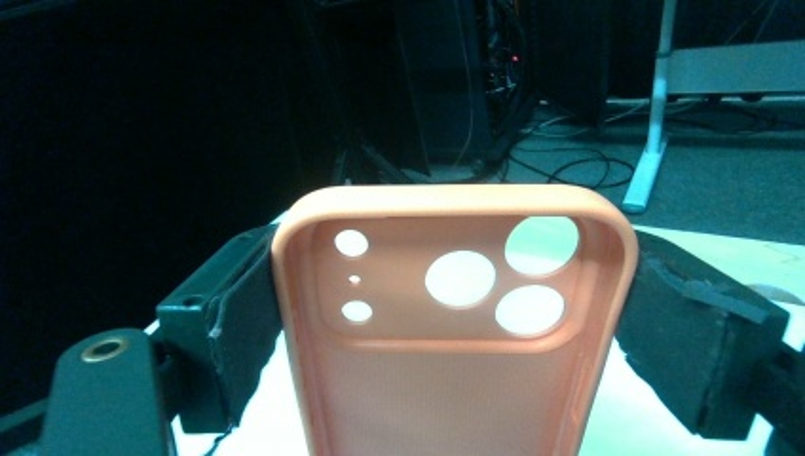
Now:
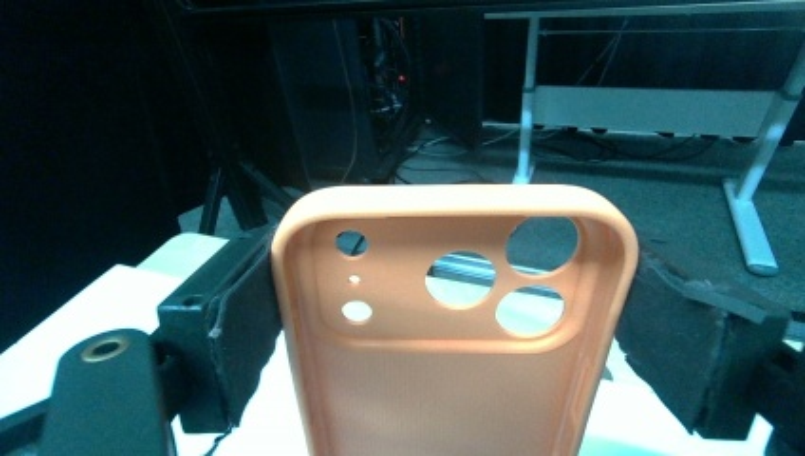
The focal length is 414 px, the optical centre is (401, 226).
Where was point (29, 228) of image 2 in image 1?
[202, 201]
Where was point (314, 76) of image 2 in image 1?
[432, 59]
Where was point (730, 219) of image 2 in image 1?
out of view
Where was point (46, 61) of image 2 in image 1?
[216, 60]
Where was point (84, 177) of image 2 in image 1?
[240, 159]
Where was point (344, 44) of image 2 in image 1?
[463, 24]
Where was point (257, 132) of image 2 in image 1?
[378, 116]
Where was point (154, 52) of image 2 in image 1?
[293, 47]
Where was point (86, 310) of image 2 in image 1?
hidden
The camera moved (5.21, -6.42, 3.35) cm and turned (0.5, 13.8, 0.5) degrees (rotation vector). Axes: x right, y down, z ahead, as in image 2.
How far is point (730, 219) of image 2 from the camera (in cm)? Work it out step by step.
In image 1: out of view, so can't triangulate
Estimated depth ≈ 139.0 cm
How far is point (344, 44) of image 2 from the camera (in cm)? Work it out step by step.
In image 1: (463, 24)
Lens distortion: small
With the camera's turn undone = (463, 24) rotated by (-0.5, -13.8, -0.5) degrees = (361, 30)
Disparity in x = 361 - 344 = 17 px
Pixels from centre = 361 - 401 = -40 px
Depth = (focal length · move right - pixels from centre · move ahead) / disparity = (414 · 5.21 - (-40) · 3.35) / 17 = (2156.94 - (-134)) / 17 = 2290.94 / 17 = 134.8 cm
